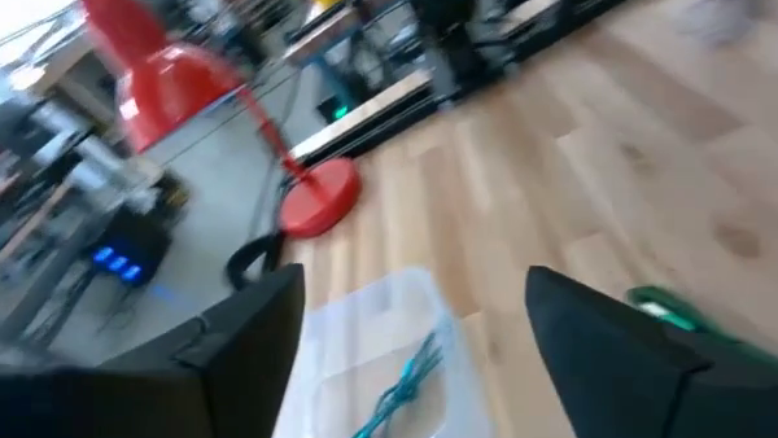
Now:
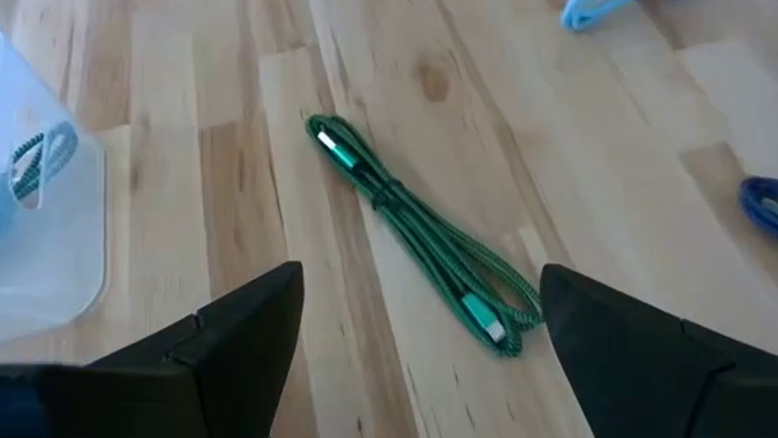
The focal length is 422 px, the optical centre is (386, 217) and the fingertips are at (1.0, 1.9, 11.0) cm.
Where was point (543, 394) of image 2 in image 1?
out of view
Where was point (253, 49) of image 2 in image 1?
[559, 242]
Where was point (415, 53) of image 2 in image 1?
[711, 219]
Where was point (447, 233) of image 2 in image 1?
out of view
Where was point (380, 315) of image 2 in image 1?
out of view
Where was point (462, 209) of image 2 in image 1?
out of view
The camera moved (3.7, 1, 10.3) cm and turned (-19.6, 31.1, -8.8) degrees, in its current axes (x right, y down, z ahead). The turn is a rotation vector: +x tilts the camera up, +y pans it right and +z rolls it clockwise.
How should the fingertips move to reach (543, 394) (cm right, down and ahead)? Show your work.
Match in image 1: out of view, so can't triangulate
Estimated depth ≈ 19.3 cm
Right of the camera ≈ 7.3 cm
Down from the camera ≈ 8.2 cm
From the fingertips = (right, down, depth) − fingertips = (7.3, 8.2, 19.3) − (1.0, 1.9, 11.0) = (6.3, 6.3, 8.3) cm
Between the fingers? no
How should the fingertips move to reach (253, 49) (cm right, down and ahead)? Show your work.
Match in image 1: (559, 242)
Lens distortion: small
With the camera's turn undone = (559, 242) rotated by (19.6, -31.1, 8.8) degrees = (327, 102)
Parallax in x = 327 − 253 = 74 px
Pixels from centre = 327 − 386 = -59 px
Depth = (focal length × move right − pixels from centre × move ahead) / parallax = (422 × 3.7 − (-59) × 10.3) / 74 = (1561.4 − (-607.7)) / 74 = 2169.1 / 74 = 29.3 cm
Right of the camera ≈ -9.3 cm
Down from the camera ≈ -11.8 cm
From the fingertips = (right, down, depth) − fingertips = (-9.3, -11.8, 29.3) − (1.0, 1.9, 11.0) = (-10.3, -13.7, 18.3) cm
Between the fingers? no
